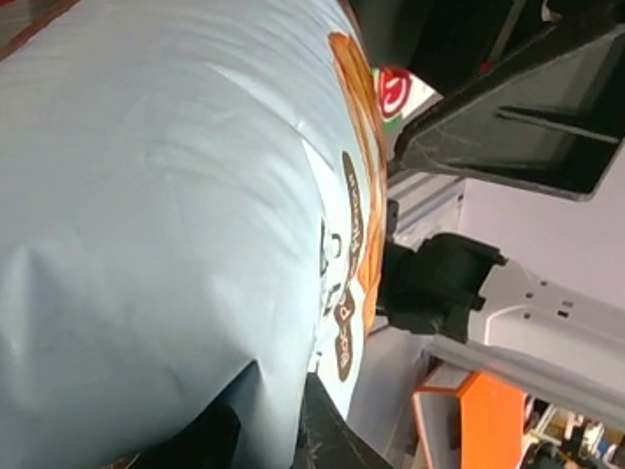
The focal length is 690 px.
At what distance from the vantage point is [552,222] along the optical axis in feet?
2.85

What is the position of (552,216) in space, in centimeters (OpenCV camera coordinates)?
(29.5, -2.1, 86.8)

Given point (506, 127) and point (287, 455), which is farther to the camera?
point (506, 127)

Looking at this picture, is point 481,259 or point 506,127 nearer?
point 506,127

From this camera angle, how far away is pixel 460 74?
0.972 ft

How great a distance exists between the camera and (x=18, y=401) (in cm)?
8.3

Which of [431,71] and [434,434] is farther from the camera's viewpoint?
[434,434]

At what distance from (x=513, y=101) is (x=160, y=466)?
0.18 metres

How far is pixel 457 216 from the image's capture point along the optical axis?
3.064ft

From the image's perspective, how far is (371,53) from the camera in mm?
312

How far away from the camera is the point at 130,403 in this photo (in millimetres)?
90

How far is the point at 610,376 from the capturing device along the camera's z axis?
57.3cm

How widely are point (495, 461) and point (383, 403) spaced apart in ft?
0.91

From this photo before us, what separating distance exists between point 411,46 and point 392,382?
0.66 meters

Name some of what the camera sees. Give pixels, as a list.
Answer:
- light-blue film (67, 239)

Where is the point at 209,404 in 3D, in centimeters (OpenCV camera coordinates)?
(-1.6, 2.6, 10.3)

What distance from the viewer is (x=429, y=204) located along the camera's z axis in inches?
32.84

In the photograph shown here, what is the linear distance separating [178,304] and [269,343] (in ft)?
0.06
